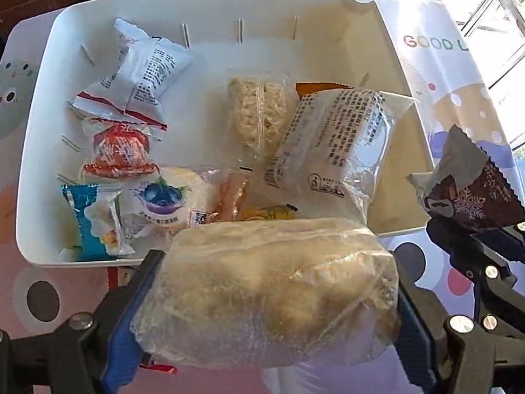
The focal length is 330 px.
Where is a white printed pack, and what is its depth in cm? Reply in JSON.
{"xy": [332, 140], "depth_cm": 22.9}
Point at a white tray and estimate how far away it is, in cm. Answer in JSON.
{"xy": [38, 151], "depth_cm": 22.7}
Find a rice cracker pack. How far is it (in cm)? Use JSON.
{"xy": [259, 113], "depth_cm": 28.7}
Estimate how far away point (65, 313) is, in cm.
25.2
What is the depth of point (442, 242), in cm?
15.9
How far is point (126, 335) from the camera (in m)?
0.077
